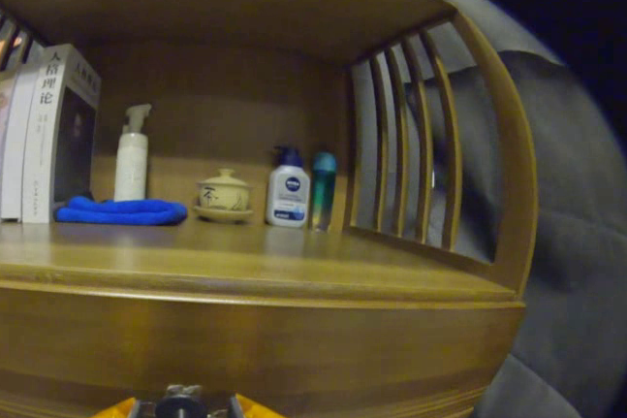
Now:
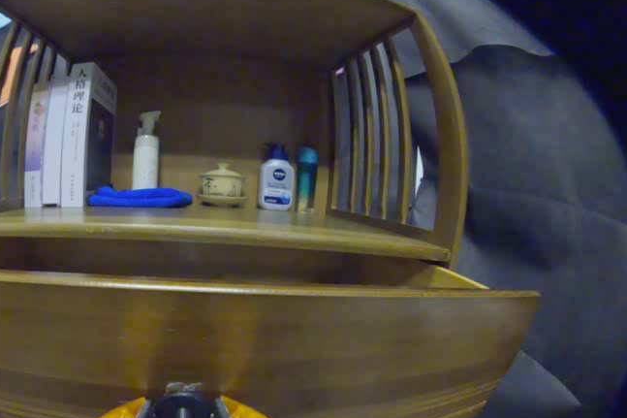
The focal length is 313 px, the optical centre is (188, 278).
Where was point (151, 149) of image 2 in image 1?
[138, 151]
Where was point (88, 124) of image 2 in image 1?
[58, 119]
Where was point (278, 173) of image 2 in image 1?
[291, 182]
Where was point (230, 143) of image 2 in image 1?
[232, 144]
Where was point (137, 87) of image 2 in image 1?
[124, 78]
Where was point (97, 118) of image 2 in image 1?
[72, 112]
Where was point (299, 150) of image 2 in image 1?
[315, 156]
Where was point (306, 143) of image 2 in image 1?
[322, 147]
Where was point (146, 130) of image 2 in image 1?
[133, 127]
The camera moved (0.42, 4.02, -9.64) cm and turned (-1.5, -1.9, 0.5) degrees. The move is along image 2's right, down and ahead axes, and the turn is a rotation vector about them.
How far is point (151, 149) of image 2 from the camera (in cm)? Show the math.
In image 1: (138, 151)
Lens distortion: too large to triangulate
Depth ≈ 49.4 cm
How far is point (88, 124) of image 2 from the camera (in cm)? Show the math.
In image 1: (58, 119)
Lens distortion: too large to triangulate
Depth ≈ 38.6 cm
